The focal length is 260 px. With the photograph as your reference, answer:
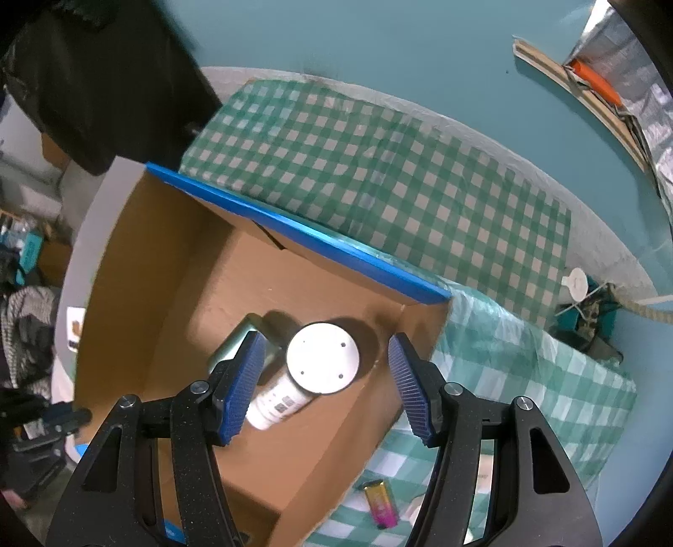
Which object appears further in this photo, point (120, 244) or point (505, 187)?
point (505, 187)

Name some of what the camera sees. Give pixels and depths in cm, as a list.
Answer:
- white bottle [276, 404]: 19.1 cm

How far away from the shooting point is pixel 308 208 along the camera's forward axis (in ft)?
1.98

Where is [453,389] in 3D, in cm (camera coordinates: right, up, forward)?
(4.3, -4.0, 7.4)

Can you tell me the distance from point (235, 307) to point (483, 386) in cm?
25.6

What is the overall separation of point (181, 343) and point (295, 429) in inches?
5.80

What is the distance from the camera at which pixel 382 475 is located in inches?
7.78

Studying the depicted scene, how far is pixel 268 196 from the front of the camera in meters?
0.63

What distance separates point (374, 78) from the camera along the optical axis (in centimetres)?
54.5

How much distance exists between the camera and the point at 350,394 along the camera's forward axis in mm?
215

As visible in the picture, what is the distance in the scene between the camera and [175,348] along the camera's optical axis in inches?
9.48

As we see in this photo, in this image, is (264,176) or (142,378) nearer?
(142,378)

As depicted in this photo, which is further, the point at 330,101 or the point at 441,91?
the point at 330,101

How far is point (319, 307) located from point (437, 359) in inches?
4.70

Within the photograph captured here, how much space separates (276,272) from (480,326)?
201 millimetres

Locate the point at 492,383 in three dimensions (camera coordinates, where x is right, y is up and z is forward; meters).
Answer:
(0.165, -0.110, 0.200)

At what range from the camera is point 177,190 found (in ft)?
0.63

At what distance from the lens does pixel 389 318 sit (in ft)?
0.73
